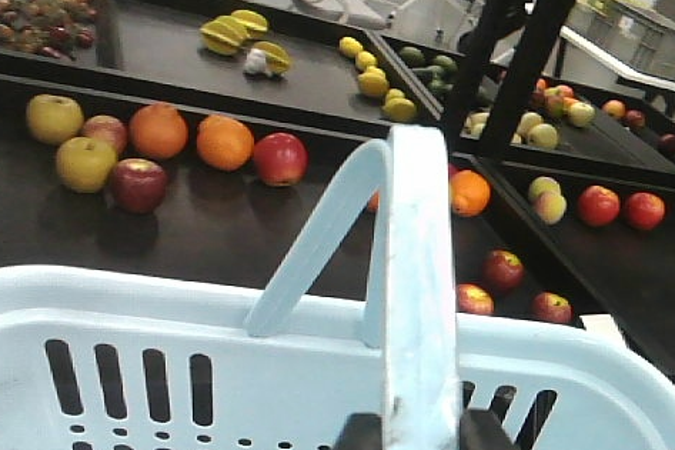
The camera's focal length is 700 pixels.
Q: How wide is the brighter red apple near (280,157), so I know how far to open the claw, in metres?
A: Something like 0.093 metres.
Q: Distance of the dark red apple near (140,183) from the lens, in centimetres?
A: 101.5 centimetres or so.
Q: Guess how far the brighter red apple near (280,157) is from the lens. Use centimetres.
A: 122.1 centimetres or so.
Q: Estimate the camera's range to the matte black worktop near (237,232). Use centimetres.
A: That's 109.6 centimetres.
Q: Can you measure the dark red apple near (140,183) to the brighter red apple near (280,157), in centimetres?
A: It's about 27.0 centimetres.
